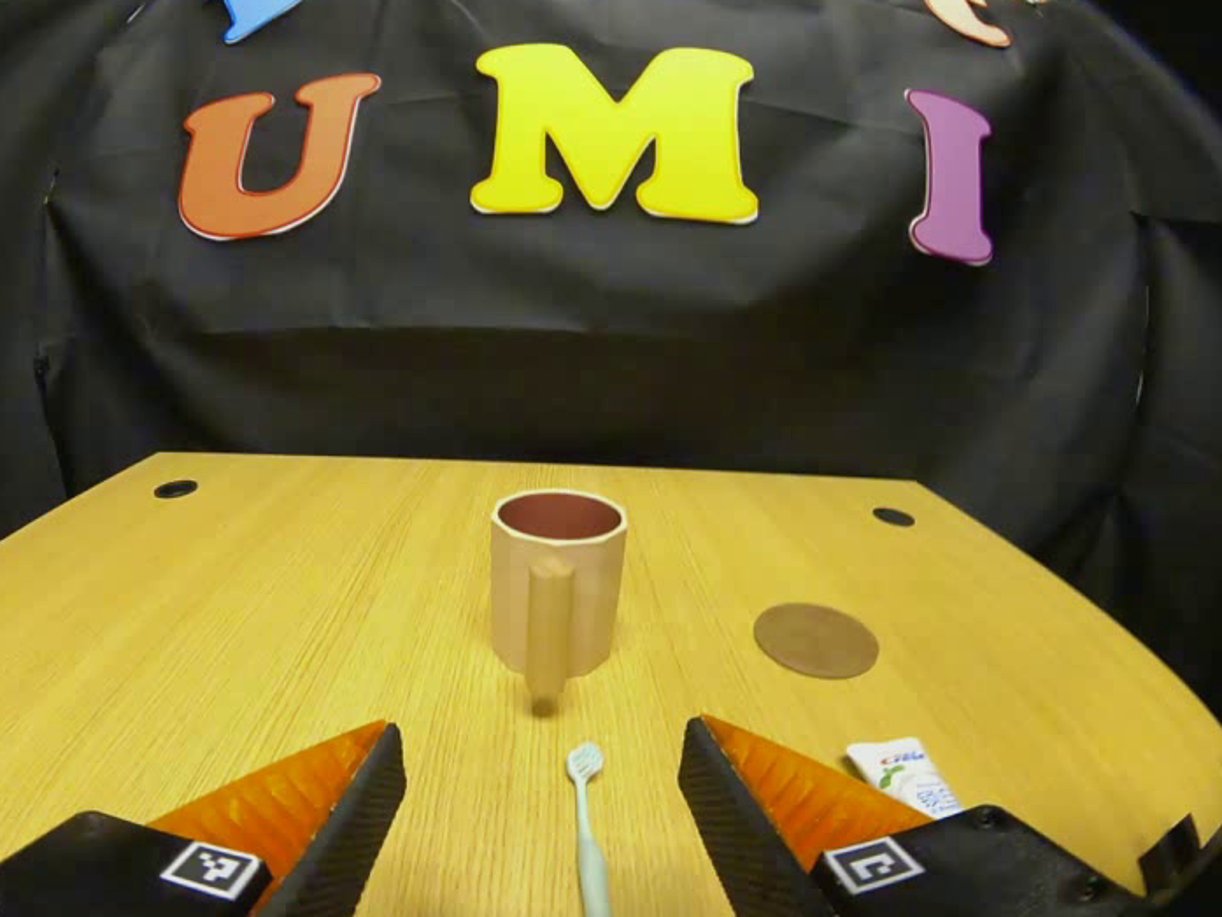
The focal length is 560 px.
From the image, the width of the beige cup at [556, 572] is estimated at 69 millimetres.
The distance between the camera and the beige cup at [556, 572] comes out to 260 millimetres.
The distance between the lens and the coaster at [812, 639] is 349 millimetres.
